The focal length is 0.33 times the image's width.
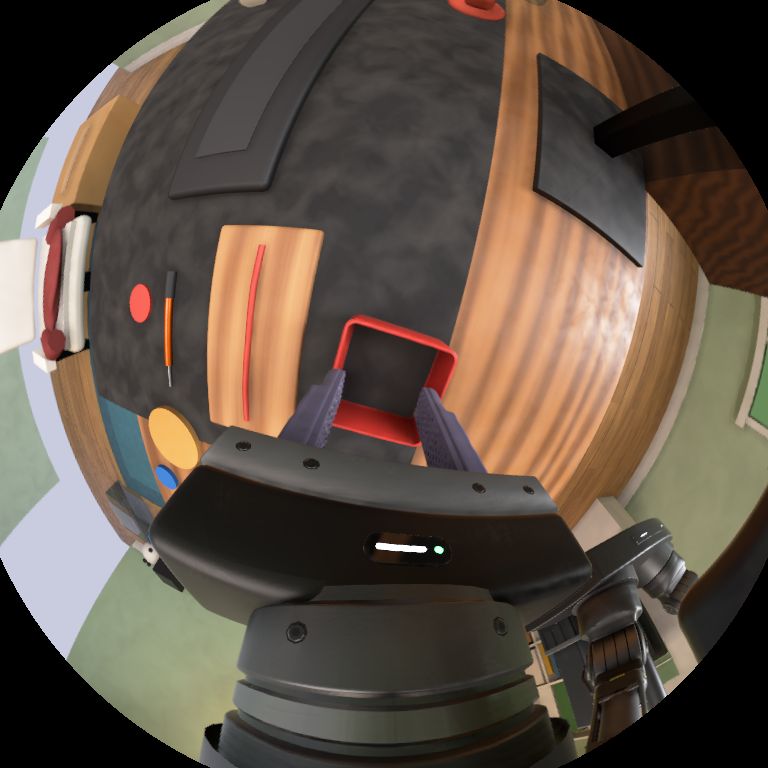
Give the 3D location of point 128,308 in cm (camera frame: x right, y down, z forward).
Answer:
(-33.5, -9.9, 20.1)

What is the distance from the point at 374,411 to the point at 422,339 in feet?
0.317

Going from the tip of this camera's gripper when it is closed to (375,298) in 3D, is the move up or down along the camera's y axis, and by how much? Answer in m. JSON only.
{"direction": "up", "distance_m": 0.083}

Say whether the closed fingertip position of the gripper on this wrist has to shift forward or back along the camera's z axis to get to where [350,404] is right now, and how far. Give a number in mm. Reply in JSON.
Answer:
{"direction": "forward", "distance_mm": 63}

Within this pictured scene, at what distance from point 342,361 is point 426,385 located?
0.083 m

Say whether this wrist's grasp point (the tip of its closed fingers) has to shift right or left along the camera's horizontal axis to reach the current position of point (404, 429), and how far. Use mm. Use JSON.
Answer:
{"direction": "right", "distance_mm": 22}

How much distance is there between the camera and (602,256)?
19.7 cm

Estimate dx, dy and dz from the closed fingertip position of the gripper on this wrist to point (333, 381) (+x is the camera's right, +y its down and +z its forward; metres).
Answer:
(-0.029, -0.009, -0.032)

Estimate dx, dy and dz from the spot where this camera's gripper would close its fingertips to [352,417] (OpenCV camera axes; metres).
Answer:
(-0.026, 0.023, 0.040)

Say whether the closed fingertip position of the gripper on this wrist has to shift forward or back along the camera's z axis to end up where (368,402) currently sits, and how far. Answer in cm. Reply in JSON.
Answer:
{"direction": "forward", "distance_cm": 6.5}

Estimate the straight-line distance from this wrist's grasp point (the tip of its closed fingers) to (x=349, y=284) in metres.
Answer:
0.102

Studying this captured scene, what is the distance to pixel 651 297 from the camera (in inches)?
34.33

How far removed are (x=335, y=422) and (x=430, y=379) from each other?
0.317 ft

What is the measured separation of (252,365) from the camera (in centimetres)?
22.9

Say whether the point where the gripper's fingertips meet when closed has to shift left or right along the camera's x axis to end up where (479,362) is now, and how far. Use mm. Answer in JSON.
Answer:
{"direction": "right", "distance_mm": 98}

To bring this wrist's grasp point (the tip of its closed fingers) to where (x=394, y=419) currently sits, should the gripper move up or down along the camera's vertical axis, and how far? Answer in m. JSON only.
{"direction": "down", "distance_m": 0.028}

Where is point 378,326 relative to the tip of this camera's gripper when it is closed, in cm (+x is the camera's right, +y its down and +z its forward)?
(-0.2, -4.9, -0.5)

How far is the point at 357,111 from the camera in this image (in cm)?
14.5

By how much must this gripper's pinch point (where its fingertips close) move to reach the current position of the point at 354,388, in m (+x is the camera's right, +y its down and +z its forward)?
(-0.026, -0.003, 0.060)

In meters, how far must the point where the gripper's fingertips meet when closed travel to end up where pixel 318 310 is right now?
0.099
